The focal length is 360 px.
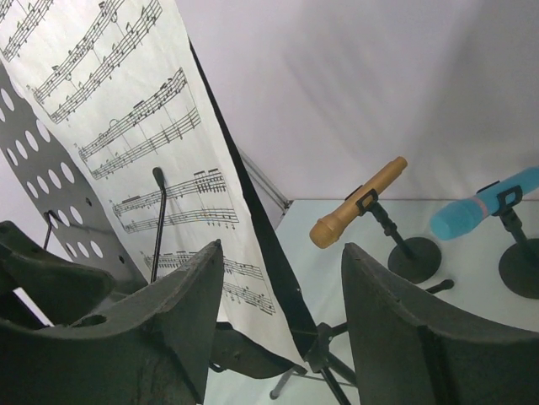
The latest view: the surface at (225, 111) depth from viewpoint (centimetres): 102.0
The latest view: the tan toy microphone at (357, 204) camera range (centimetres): 63.5
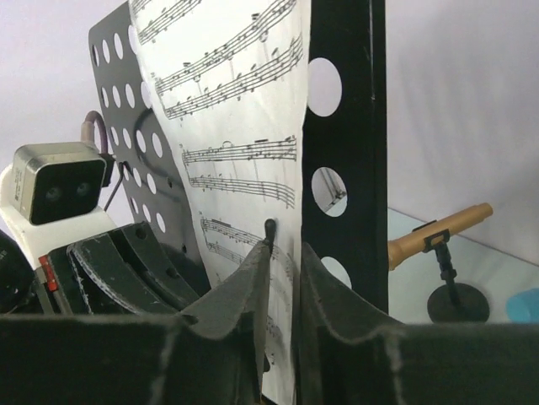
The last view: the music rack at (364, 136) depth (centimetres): 13.4
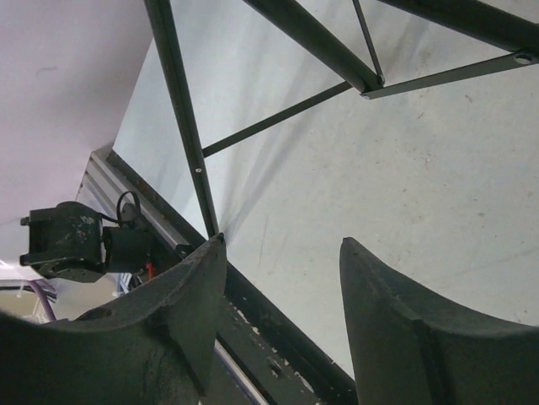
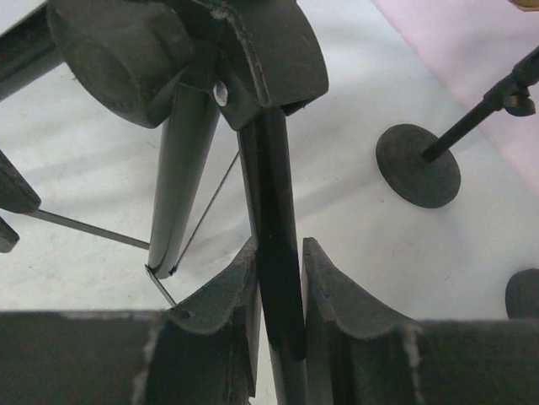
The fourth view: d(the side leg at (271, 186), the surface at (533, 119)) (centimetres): 51.3
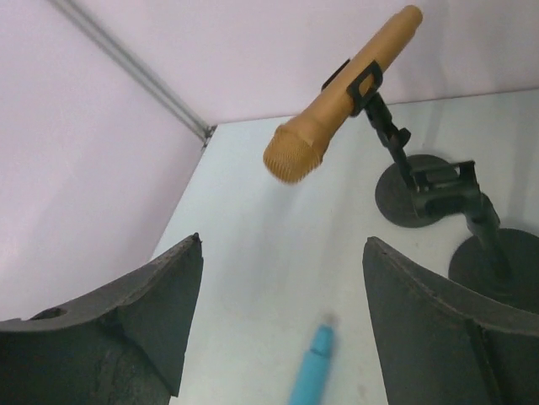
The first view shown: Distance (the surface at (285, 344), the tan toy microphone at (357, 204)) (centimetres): 47.2
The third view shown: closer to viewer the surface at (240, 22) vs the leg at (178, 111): leg at (178, 111)
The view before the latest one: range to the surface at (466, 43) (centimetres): 49.3
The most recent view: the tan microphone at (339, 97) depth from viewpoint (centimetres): 32.1
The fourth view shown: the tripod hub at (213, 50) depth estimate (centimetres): 8.5
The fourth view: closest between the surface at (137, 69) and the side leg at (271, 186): surface at (137, 69)
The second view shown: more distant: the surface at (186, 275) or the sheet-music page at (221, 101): surface at (186, 275)
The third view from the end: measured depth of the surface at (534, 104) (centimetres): 24.0
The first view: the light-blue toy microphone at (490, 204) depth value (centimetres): 47.8
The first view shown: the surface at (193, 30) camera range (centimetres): 83.0
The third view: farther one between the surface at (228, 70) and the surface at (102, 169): surface at (102, 169)
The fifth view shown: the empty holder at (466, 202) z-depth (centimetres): 25.7
